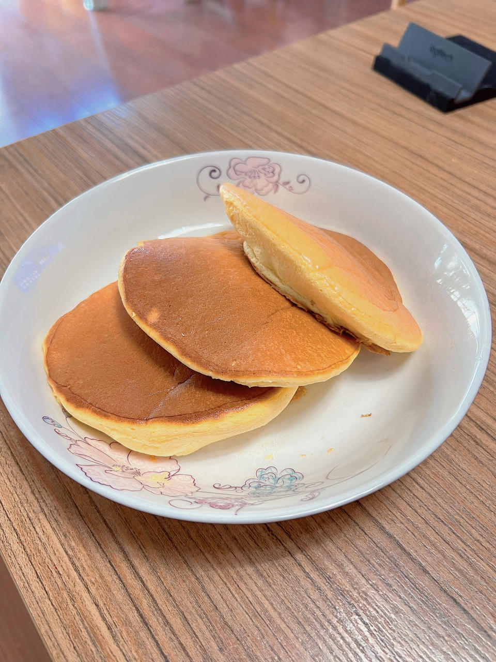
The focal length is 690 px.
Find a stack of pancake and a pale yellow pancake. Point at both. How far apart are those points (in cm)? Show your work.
Stack of pancake: at (221, 330), depth ≈ 29.3 cm
Pale yellow pancake: at (323, 273), depth ≈ 29.7 cm
Offset across the image ≈ 5.0 cm
Depth offset = 29.7 - 29.3 = 0.4 cm
Straight-line distance = √(offset across the image² + depth offset²) = √(5.0² + 0.4²) = 5.0 cm
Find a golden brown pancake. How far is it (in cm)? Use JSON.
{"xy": [144, 384], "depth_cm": 29.7}
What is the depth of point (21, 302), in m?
0.328
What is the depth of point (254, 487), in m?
0.287
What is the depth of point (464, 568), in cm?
27.2
